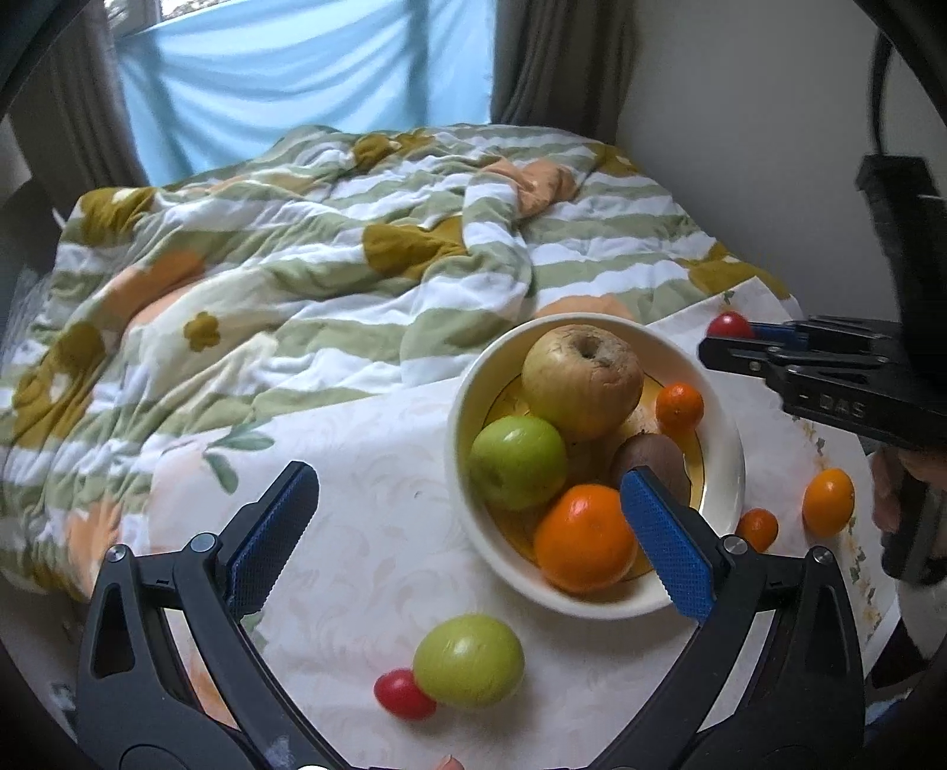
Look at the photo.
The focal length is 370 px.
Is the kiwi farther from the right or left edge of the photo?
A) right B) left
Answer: B)
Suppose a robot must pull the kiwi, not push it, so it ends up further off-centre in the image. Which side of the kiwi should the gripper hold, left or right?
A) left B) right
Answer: B)
